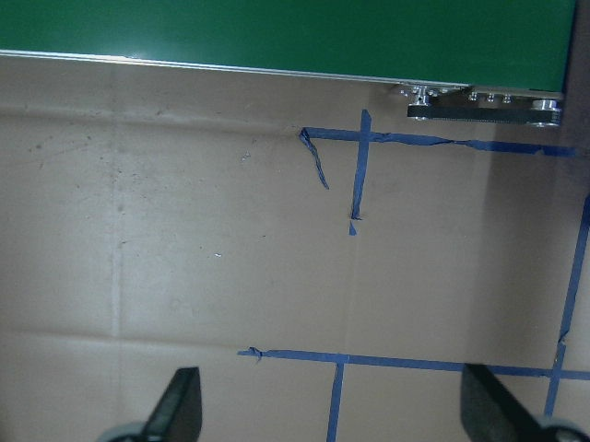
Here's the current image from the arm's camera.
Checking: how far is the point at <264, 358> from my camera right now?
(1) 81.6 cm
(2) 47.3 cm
2
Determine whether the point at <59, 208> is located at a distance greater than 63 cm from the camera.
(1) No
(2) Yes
1
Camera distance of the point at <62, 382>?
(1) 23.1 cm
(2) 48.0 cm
2
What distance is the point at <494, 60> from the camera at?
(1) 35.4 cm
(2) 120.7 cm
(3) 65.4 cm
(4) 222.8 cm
1
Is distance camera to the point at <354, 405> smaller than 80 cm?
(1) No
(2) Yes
2
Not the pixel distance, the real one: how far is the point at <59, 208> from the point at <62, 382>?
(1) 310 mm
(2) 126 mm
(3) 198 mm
3
